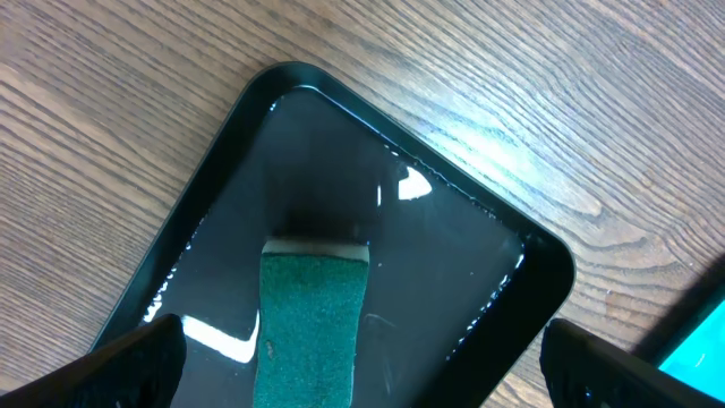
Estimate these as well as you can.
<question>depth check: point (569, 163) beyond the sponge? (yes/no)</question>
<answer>yes</answer>
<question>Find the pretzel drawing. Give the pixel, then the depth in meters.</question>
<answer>not in view</answer>
